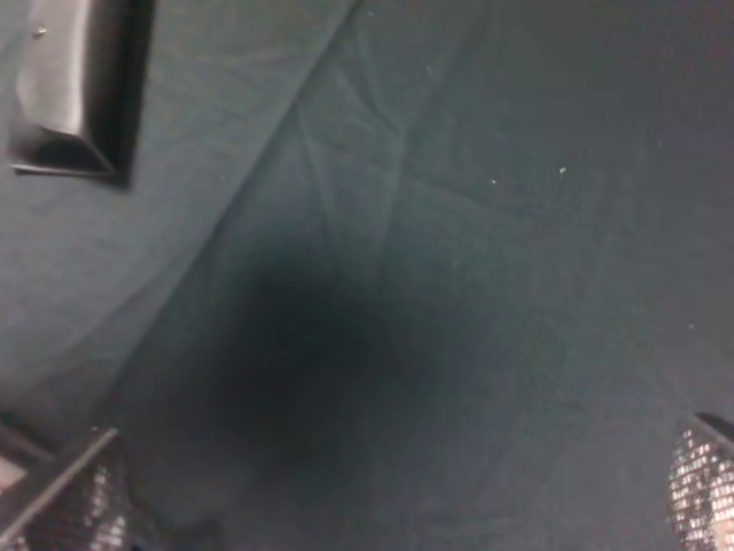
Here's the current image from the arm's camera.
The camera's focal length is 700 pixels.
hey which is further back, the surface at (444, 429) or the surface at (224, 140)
The surface at (224, 140).

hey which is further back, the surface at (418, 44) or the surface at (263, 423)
The surface at (418, 44).

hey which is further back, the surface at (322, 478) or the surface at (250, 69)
The surface at (250, 69).

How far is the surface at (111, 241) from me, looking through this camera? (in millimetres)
415 mm.

